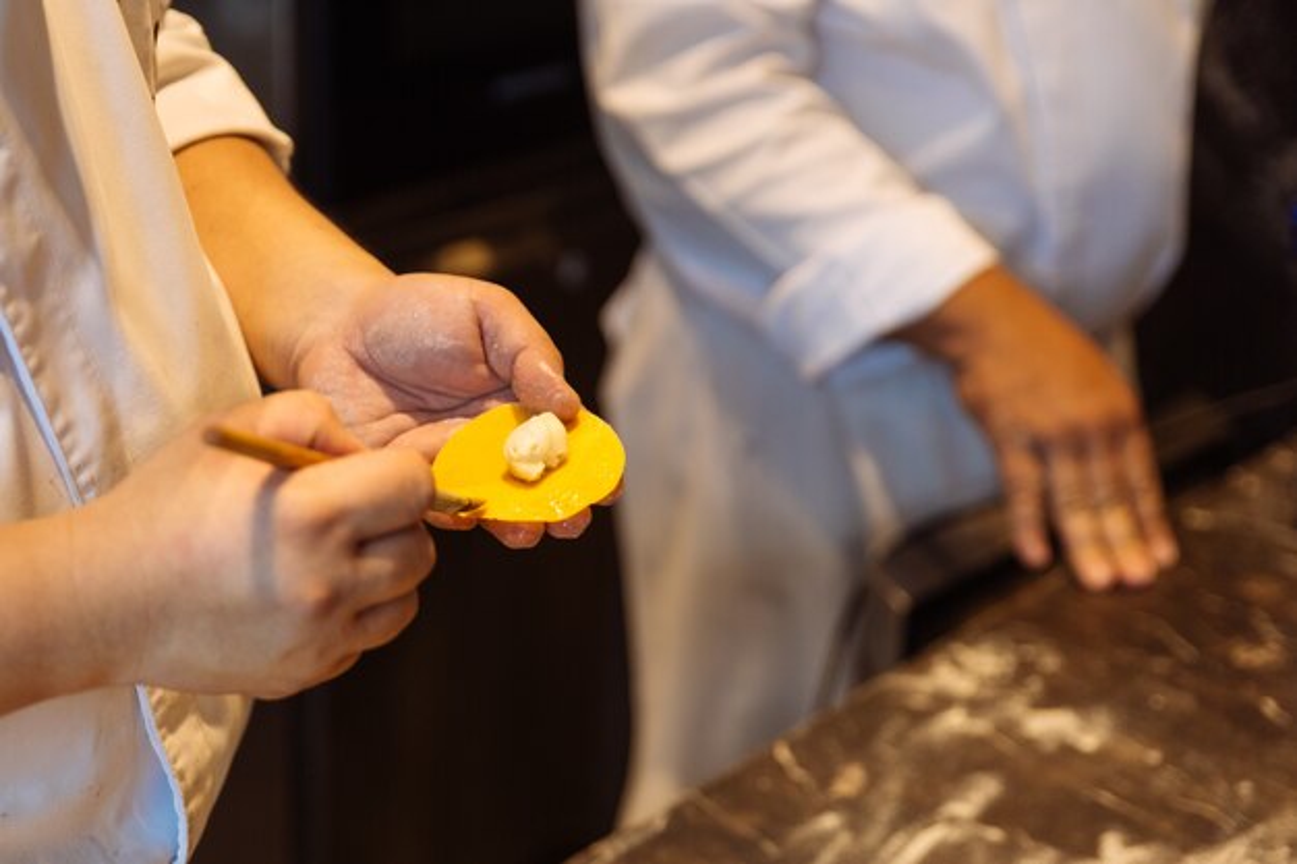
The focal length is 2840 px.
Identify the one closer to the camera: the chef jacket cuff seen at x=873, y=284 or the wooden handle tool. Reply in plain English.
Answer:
Comparing the chef jacket cuff seen at x=873, y=284 and the wooden handle tool, the smaller distance from the camera belongs to the wooden handle tool.
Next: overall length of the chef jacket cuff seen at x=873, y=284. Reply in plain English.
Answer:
The estimated length of the chef jacket cuff seen at x=873, y=284 is 0.16 metres.
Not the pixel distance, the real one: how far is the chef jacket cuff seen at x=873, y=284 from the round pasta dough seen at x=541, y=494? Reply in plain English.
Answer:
The Euclidean distance from the chef jacket cuff seen at x=873, y=284 to the round pasta dough seen at x=541, y=494 measures 0.76 metres.
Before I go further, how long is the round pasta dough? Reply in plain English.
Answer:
The estimate for the length of the round pasta dough is 0.08 metres.
